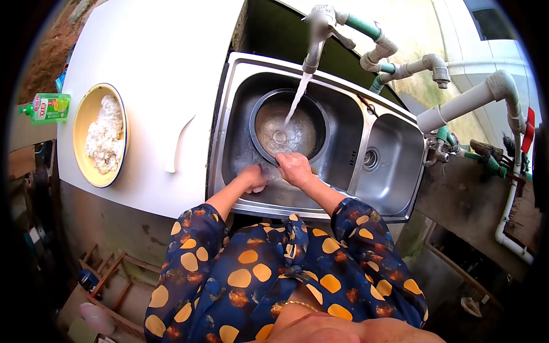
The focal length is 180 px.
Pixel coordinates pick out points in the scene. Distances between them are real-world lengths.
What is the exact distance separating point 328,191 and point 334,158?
25.8cm

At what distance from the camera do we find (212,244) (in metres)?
0.28

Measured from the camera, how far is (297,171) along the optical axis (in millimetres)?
429

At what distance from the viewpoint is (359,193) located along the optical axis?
72.6 centimetres

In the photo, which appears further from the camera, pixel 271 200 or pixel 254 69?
pixel 271 200

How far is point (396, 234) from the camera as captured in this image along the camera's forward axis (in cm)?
149.0

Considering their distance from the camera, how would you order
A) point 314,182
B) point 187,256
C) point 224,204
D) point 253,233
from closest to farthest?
point 187,256
point 253,233
point 224,204
point 314,182

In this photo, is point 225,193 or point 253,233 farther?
point 225,193

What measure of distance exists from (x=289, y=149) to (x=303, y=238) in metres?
0.40

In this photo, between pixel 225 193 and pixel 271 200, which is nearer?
pixel 225 193

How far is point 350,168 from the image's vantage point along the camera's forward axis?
530 millimetres

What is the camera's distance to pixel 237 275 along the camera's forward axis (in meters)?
0.20

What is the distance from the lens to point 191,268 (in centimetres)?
19.5

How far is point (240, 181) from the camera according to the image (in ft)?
1.44

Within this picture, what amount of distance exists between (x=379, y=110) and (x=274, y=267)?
20.77 inches

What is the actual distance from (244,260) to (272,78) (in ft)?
2.32

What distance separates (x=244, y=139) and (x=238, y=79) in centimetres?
24.6

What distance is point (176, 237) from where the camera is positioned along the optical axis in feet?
0.86

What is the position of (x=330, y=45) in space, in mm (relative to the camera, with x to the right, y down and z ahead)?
(198, -465, 534)

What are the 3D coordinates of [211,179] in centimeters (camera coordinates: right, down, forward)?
(-17.5, 3.2, 44.1)

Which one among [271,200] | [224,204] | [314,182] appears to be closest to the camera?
[224,204]

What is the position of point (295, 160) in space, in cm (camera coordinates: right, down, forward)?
(4.1, -1.7, 43.1)

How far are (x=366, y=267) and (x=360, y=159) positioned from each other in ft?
1.19
